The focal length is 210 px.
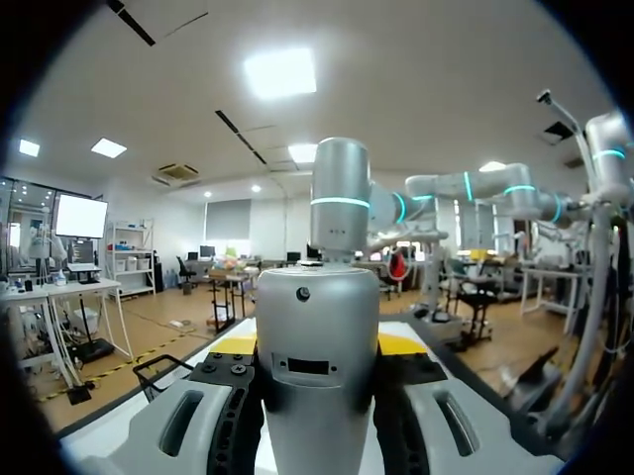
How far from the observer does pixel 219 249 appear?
17.081ft

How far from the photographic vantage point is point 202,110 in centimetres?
175.1

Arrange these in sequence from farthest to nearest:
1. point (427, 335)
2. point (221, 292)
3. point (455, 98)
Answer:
point (221, 292), point (455, 98), point (427, 335)

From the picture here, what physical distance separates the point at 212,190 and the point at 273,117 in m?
3.096

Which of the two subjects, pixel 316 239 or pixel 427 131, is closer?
pixel 316 239

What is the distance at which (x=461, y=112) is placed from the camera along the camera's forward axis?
1726 mm

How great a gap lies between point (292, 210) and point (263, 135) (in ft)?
8.910

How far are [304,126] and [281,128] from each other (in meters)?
0.305

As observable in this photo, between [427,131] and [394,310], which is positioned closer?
[427,131]

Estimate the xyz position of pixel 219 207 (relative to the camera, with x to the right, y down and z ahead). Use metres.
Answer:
(-2.824, -1.035, 5.239)

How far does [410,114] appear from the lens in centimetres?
202.6

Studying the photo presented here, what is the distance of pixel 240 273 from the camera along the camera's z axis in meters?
2.201

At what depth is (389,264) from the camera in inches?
165.69

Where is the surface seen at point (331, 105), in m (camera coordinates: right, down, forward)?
(0.107, -1.586, 2.004)

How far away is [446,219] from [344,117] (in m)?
3.450

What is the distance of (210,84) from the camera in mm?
1375

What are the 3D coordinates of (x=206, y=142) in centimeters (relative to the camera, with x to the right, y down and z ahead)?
(-172.2, -152.2, 252.1)

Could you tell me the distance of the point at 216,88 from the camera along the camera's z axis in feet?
4.792

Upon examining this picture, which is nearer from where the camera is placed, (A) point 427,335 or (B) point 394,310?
(A) point 427,335

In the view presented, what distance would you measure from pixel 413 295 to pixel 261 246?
3.805 meters

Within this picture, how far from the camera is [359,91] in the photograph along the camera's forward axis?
1.730 metres

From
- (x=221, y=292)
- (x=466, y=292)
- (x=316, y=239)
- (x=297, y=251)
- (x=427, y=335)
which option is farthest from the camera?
(x=297, y=251)

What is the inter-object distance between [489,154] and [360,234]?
3.929m
